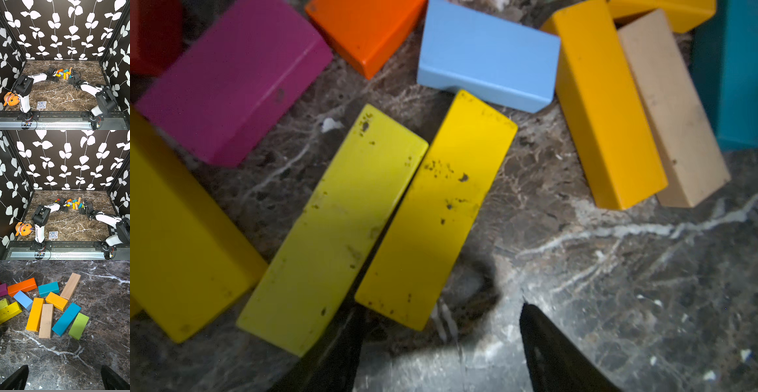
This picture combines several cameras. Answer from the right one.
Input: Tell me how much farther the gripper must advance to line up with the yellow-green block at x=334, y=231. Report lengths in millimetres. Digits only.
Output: 6
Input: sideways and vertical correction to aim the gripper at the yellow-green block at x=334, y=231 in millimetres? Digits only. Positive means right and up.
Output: -40, 37
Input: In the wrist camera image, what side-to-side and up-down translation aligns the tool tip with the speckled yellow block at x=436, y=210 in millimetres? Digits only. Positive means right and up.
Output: -1, 41
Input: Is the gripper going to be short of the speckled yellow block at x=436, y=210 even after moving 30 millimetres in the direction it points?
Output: nope
